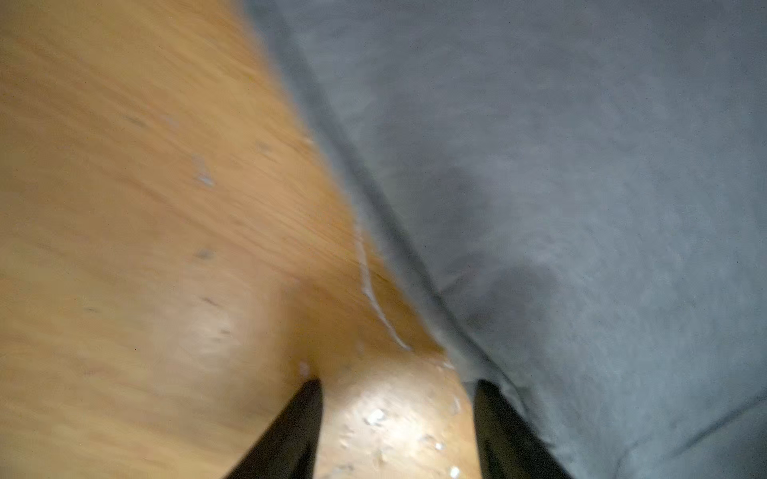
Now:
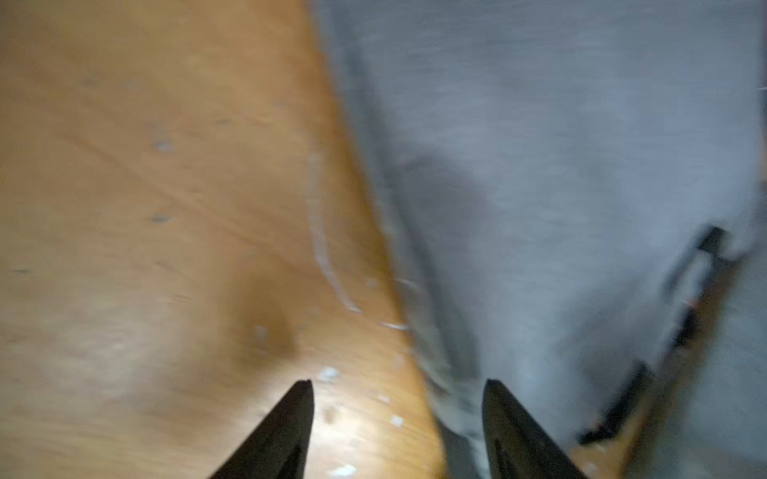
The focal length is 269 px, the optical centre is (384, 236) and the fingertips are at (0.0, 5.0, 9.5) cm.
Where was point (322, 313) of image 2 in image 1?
[369, 350]
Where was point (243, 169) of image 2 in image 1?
[284, 197]
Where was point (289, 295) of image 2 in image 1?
[333, 330]
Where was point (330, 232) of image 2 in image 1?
[376, 263]
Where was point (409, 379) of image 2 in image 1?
[466, 424]
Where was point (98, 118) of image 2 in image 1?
[146, 157]
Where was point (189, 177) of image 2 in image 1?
[230, 210]
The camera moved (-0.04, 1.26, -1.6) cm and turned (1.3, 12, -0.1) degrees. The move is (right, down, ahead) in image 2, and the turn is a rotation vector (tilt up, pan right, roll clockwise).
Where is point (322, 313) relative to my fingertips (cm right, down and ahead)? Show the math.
Match in image 1: (369, 350)
Lens distortion: small
Without the rotation = (369, 350) rotated by (-1.3, -12, 0.1) degrees = (310, 361)
Parallax in y = 361 - 313 = 48 px
Pixels from centre = 361 - 236 = 125 px
Depth = (focal length × move down - pixels from centre × move ahead) / parallax = (269 × 1.26 - 125 × (-1.6)) / 48 = (338.94 - (-200)) / 48 = 538.94 / 48 = 11.2 cm
Right of the camera ≈ -2.6 cm
Down from the camera ≈ 3.0 cm
Offset = (right, down, depth) - fingertips = (-2.6, 3.0, 11.2) - (0.0, 5.0, 9.5) = (-2.6, -2.0, 1.7) cm
If I closed now, would that point be between the fingertips? no
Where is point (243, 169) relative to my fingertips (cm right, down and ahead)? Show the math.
Match in image 1: (284, 197)
Lens distortion: small
Without the rotation = (284, 197) rotated by (-1.3, -12, 0.1) degrees = (214, 199)
Parallax in y = 199 - 169 = 30 px
Pixels from centre = 199 - 236 = -37 px
Depth = (focal length × move down - pixels from centre × move ahead) / parallax = (269 × 1.26 - (-37) × (-1.6)) / 30 = (338.94 - 59.2) / 30 = 279.74 / 30 = 9.3 cm
Right of the camera = (x - centre x) × depth / focal length = (243 - 384) × 9.3 / 269 = -4.9 cm
Down from the camera = (y - centre y) × depth / focal length = (169 - 236) × 9.3 / 269 = -2.3 cm
Offset = (right, down, depth) - fingertips = (-4.9, -2.3, 9.3) - (0.0, 5.0, 9.5) = (-4.9, -7.3, -0.2) cm
If I closed now, would that point be between the fingertips? no
